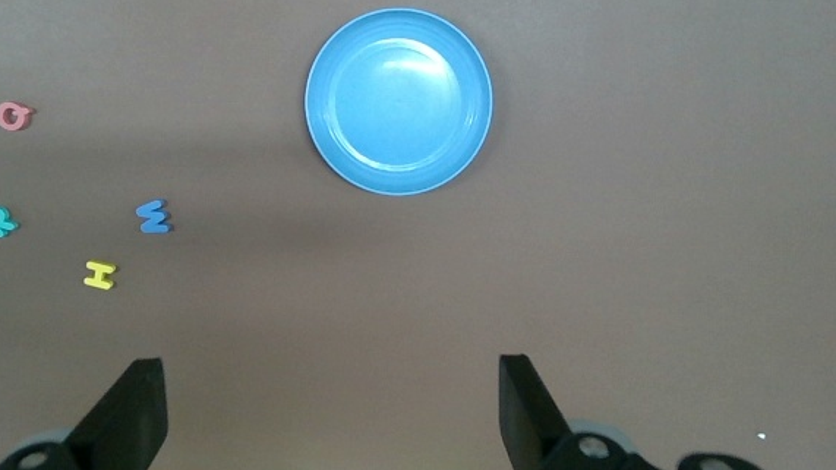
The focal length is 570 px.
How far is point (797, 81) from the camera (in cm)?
59.9
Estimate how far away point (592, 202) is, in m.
0.629
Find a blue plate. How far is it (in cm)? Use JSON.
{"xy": [398, 90], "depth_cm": 61.5}
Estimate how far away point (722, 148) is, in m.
0.614
